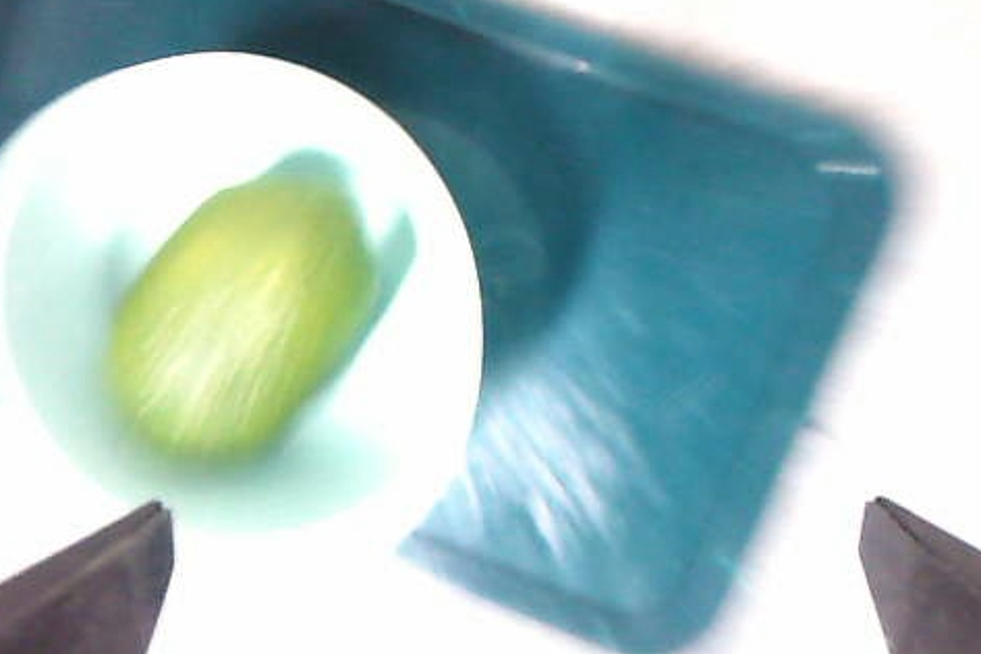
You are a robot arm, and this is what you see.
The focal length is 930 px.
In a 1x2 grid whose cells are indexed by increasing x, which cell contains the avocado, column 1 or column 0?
column 0
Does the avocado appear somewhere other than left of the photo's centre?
no
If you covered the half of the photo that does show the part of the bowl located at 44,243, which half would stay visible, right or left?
right
